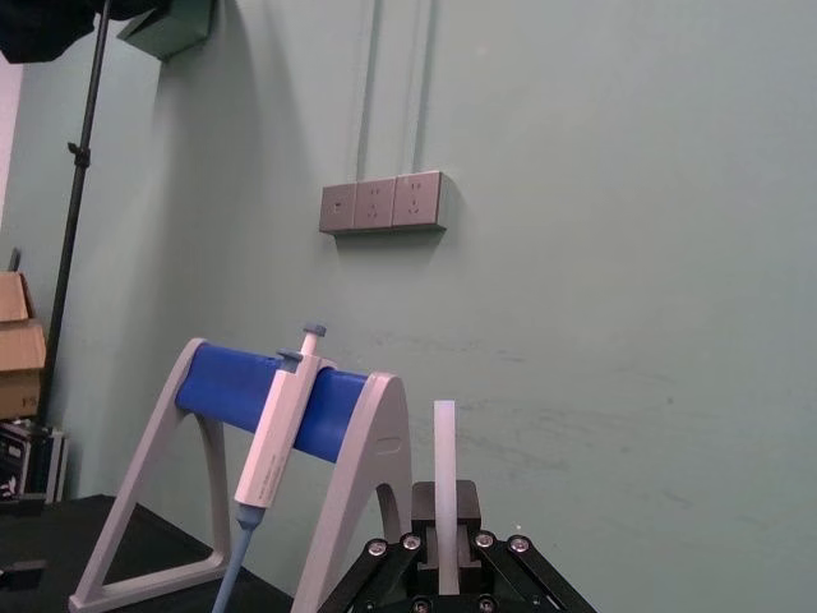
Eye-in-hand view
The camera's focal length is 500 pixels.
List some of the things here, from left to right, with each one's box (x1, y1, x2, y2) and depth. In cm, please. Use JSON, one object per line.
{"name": "cardboard box", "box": [0, 272, 34, 323], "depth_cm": 152.8}
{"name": "cardboard box", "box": [0, 319, 46, 419], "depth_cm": 151.6}
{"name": "wall power socket", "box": [319, 171, 447, 235], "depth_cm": 81.9}

